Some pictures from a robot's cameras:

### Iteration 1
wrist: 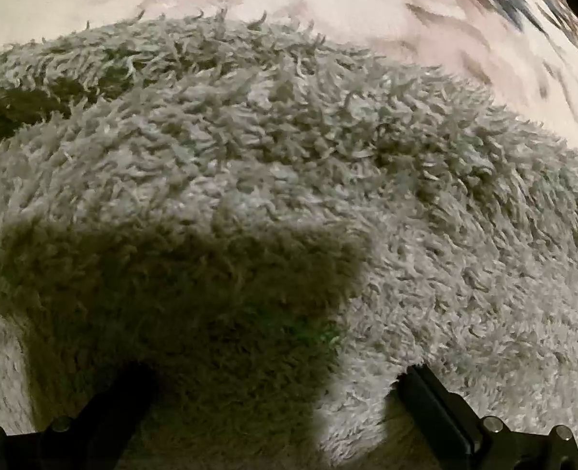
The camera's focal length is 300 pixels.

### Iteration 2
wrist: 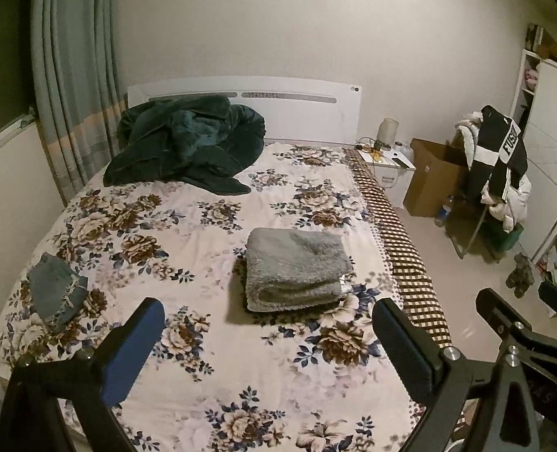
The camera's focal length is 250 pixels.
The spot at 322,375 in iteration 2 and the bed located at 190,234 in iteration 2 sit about 27.5 inches from each other.
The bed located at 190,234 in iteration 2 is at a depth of 37.4 inches.
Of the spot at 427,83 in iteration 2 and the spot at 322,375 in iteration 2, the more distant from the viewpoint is the spot at 427,83 in iteration 2.
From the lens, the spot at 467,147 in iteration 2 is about 58.7 inches away.
